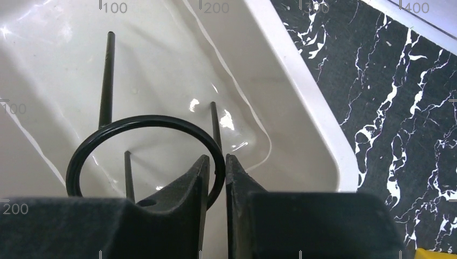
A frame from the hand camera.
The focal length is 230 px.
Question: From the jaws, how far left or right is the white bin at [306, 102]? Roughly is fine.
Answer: 47mm to the right

